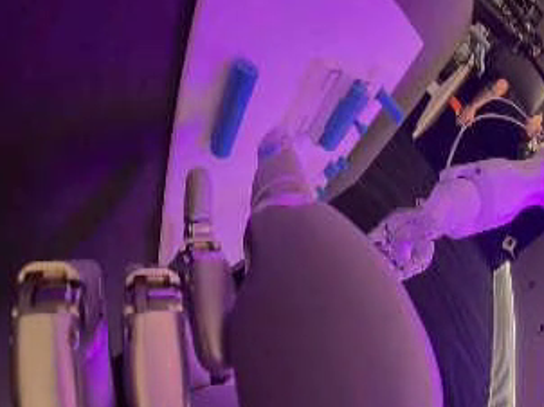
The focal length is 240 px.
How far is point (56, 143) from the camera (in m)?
0.086
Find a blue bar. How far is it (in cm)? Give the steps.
Pixel: (244, 74)
Edges: (215, 153), (247, 62)
Span in pixels = √((247 − 215)² + (153 − 62)²) = 96 px
Actual span ≈ 4.9 cm
Distance = focal length × actual span ÷ span in pixels = 240 × 4.9 ÷ 96 = 12.2 cm
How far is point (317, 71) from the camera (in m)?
0.166
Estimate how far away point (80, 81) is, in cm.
7.7
